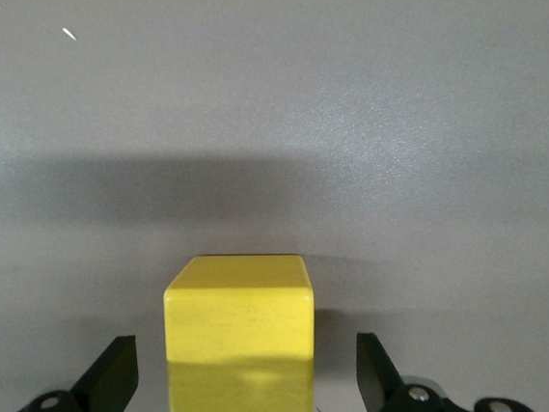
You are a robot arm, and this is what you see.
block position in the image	(238, 334)
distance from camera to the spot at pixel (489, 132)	0.16 m
